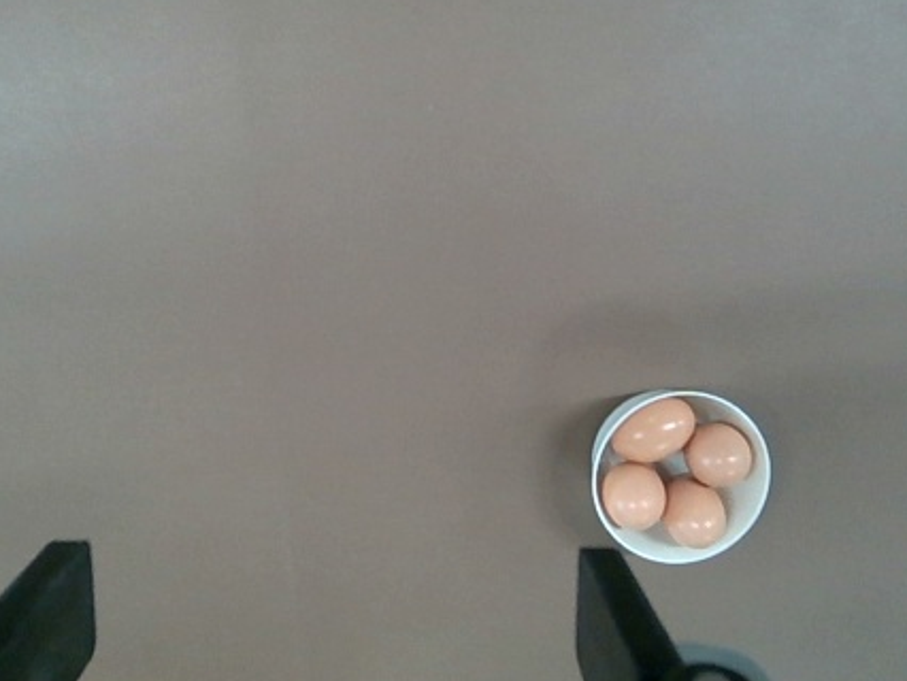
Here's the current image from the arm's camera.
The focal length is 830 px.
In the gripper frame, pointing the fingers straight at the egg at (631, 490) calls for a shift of 16.6 cm right and 12.8 cm down.
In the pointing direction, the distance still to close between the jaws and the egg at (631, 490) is 35.4 cm.
